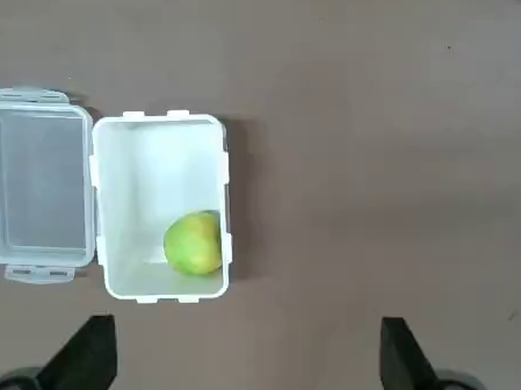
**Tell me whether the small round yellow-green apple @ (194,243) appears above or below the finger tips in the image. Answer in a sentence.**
The small round yellow-green apple @ (194,243) appears above the finger tips in the image.

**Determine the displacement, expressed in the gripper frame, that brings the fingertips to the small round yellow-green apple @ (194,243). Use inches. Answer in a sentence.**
In the gripper frame, the offset from the fingertips to the small round yellow-green apple @ (194,243) is 3.9 in to the left, 3.3 in down and 15.8 in forward.

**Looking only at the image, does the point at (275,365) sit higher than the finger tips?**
No.

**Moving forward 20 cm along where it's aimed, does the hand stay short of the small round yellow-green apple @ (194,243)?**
Yes

